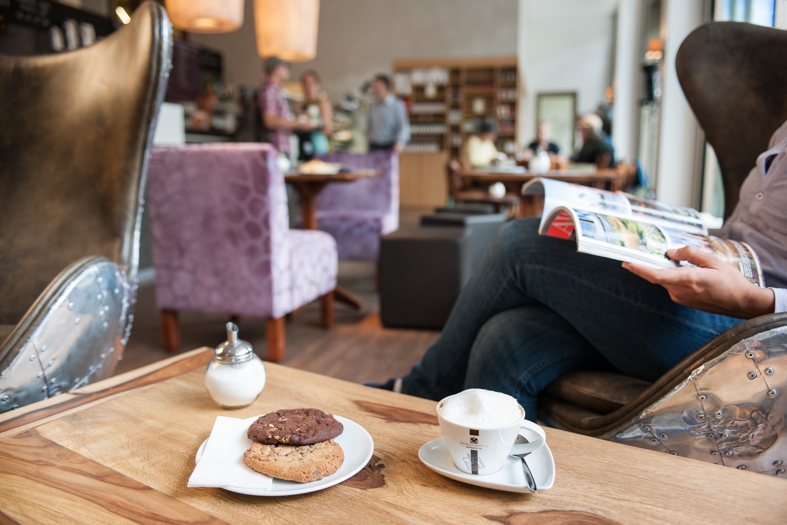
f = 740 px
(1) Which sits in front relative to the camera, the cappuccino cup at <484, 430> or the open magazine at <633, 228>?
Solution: The cappuccino cup
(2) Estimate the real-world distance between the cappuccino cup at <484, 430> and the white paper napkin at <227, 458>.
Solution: 10.7in
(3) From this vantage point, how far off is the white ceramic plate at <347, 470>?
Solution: 30.0in
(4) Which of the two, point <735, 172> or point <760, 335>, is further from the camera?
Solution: Point <735, 172>
